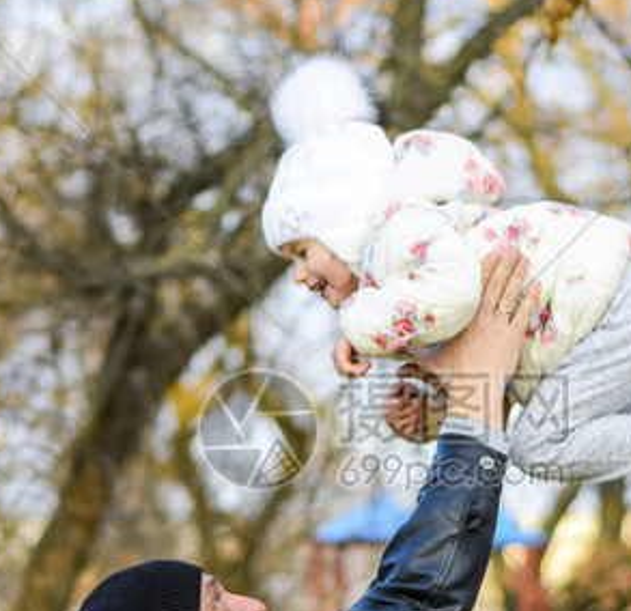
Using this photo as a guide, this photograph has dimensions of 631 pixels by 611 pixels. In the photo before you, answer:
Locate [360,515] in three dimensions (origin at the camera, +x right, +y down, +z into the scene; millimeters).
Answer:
(290, 1348, 11321)

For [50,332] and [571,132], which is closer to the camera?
[50,332]

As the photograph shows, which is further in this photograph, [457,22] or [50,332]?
[457,22]

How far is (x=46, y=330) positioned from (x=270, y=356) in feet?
8.42

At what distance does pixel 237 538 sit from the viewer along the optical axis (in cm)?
1234

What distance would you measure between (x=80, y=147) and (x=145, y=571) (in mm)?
5559

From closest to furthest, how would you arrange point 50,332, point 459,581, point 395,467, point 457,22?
1. point 459,581
2. point 395,467
3. point 50,332
4. point 457,22

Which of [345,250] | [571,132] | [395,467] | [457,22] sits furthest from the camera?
[571,132]

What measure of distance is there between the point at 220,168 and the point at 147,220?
516 millimetres

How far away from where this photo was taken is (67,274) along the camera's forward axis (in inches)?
286

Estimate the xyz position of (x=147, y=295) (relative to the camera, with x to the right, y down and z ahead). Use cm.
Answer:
(-72, -4, 763)

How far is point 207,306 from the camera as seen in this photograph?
7.94 metres

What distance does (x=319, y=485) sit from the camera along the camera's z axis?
31.5 feet

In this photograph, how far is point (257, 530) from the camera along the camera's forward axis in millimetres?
11503

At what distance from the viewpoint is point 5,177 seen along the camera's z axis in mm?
8280

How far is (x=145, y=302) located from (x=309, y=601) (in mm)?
5982

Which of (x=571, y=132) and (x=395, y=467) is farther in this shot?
(x=571, y=132)

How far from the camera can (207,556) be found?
12414 millimetres

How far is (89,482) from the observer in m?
8.24

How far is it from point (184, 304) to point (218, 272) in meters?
1.28

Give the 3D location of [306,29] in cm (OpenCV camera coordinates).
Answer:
(-4, -125, 816)

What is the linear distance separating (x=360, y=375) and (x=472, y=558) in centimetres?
45

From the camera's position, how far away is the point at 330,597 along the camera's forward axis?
11927 mm
